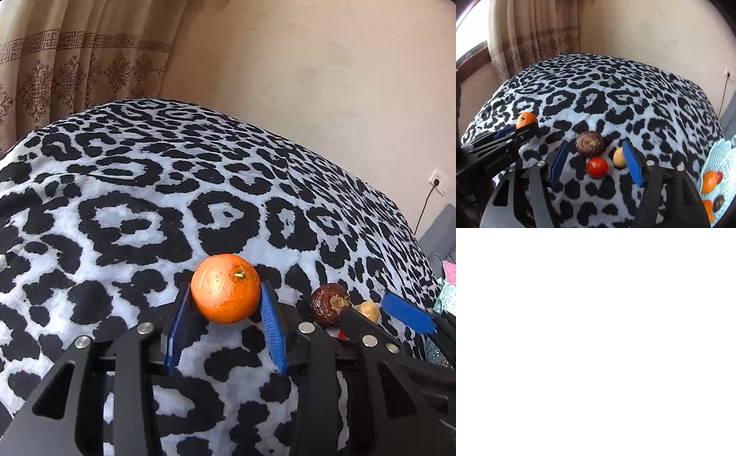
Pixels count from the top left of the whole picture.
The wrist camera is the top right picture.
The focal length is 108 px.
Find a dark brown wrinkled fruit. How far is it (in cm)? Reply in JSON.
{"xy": [590, 144], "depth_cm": 14.2}
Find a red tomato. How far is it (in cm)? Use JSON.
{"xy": [596, 167], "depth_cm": 12.0}
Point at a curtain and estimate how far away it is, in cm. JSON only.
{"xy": [534, 35], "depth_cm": 49.4}
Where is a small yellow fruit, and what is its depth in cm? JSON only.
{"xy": [618, 157], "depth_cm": 13.0}
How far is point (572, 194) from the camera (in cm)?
11.1
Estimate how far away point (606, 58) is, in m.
0.385
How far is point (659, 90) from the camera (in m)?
0.252
